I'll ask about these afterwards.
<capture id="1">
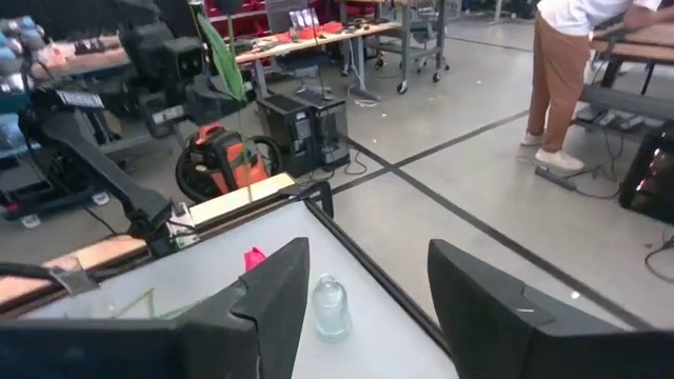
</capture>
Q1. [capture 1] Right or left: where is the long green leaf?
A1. left

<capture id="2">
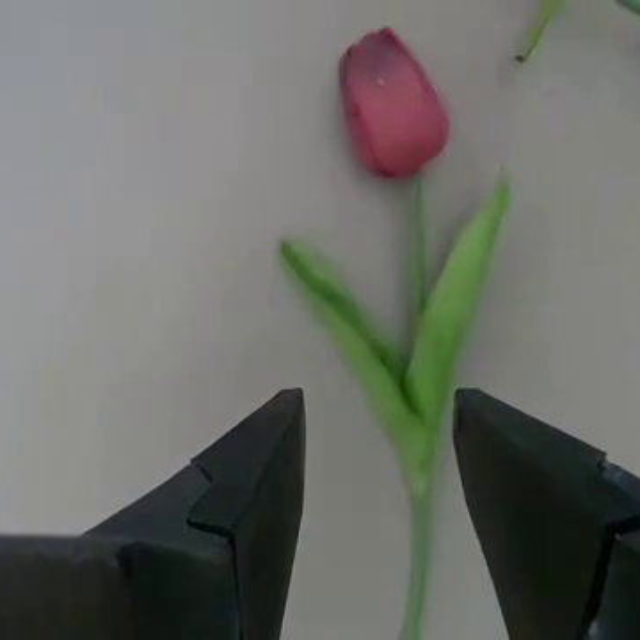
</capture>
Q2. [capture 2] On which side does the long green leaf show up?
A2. right

